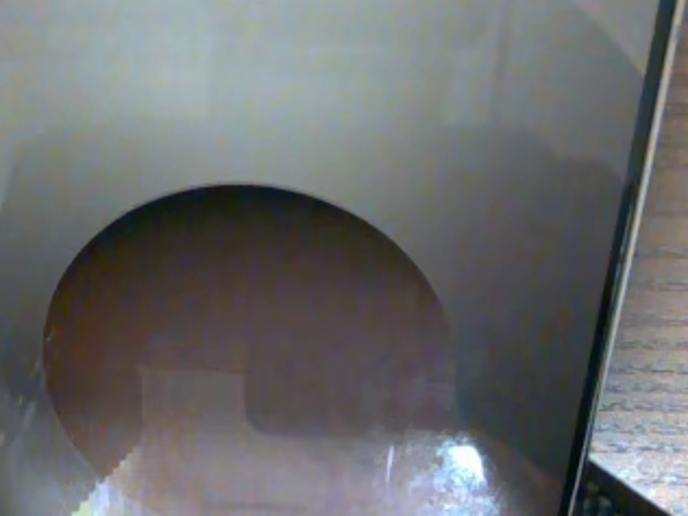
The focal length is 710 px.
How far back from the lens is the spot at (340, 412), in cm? 8.3 cm
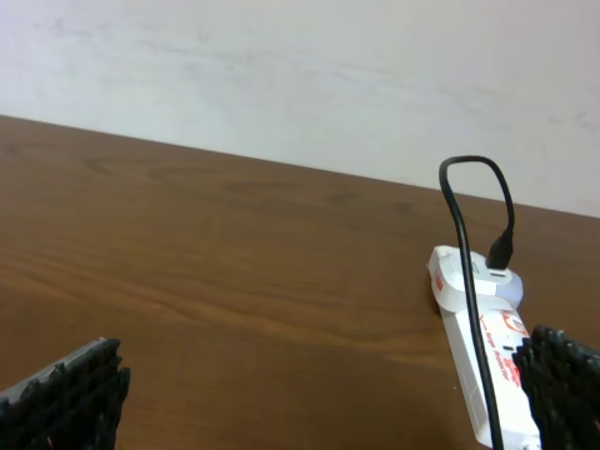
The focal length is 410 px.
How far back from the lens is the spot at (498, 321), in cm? 31.9 cm
